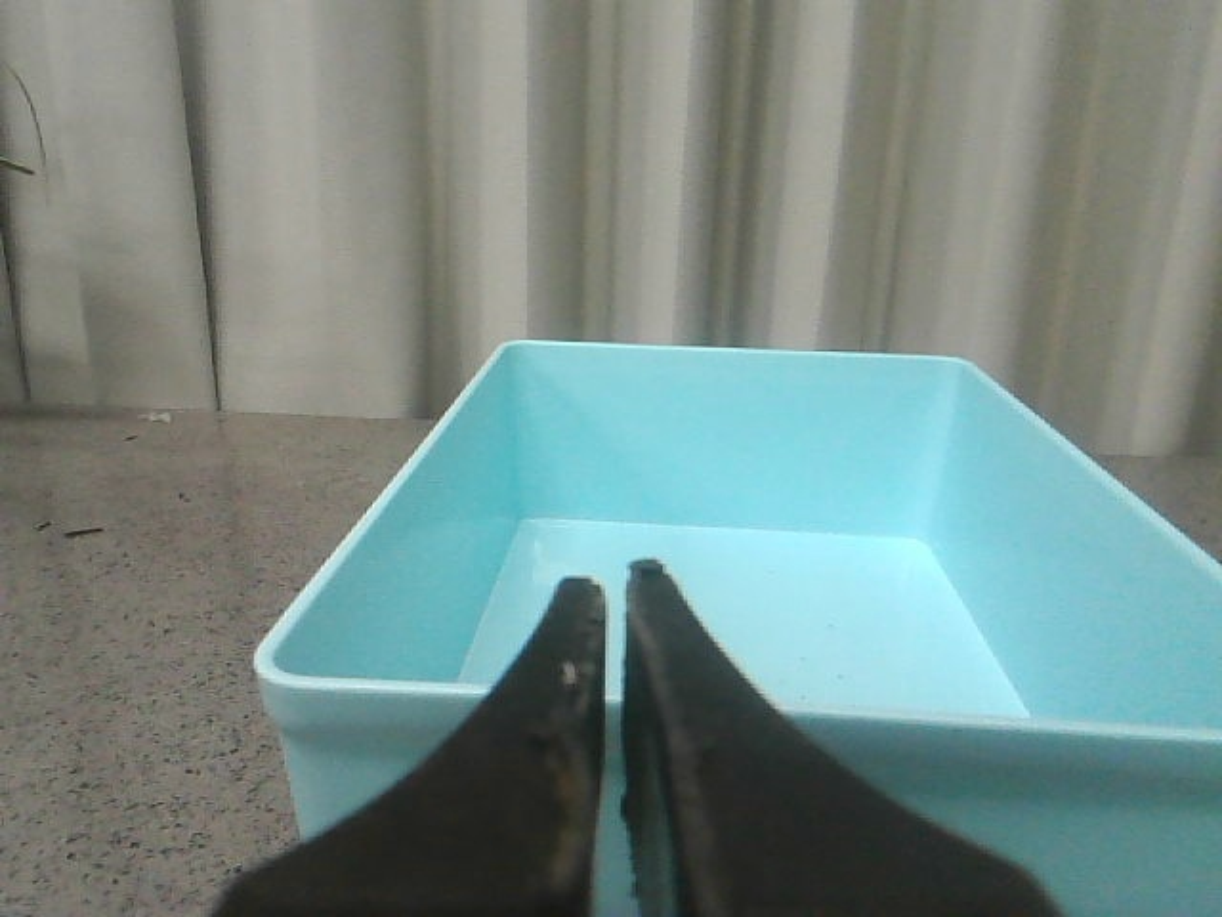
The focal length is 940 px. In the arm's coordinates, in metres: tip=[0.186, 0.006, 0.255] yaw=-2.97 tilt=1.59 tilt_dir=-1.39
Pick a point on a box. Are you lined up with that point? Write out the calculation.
Box: at (766, 516)
Going straight down, the gripper lands: below the image
Gap right in the image ≈ 0.097 m
Gap up in the image ≈ 0.348 m
Image right, in the arm's axes = (cos(yaw), sin(yaw)) = (cos(-2.97), sin(-2.97)) = (-0.985, -0.171)
Image up, in the arm's axes = (-sin(yaw), cos(yaw)) = (0.171, -0.985)
Move = gap right · image right + gap up · image up = 0.097 · (-0.985, -0.171) + 0.348 · (0.171, -0.985) = (-0.036, -0.359) m
New position = tip + move = (0.186, 0.006) + (-0.036, -0.359) = (0.150, -0.353) m
Length of the move = √((-0.036)² + (-0.359)²) = 0.361 m
Lined up (within 0.02 m)? 0.361 ≥ 0.02, so no
